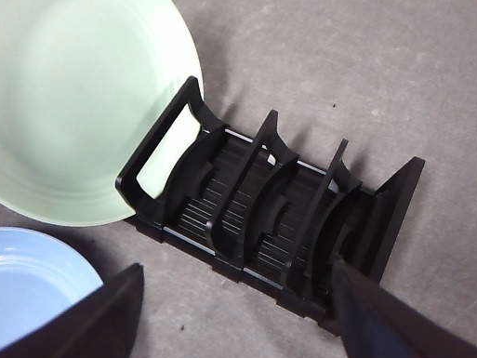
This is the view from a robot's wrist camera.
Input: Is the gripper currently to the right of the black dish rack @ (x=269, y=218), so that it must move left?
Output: No
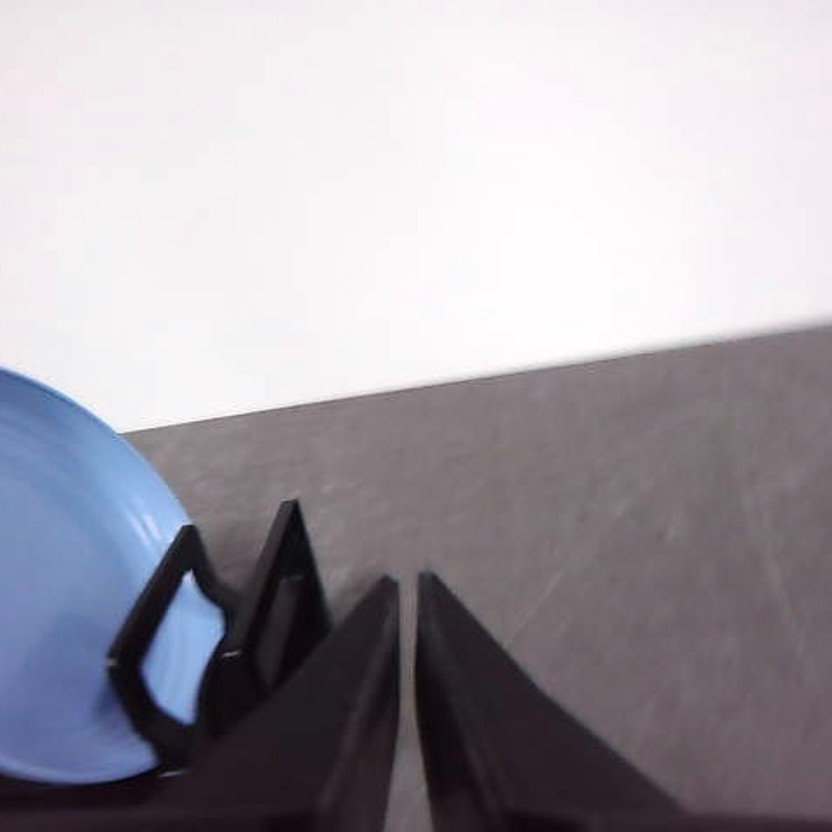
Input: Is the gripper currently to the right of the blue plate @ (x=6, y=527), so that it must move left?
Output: Yes
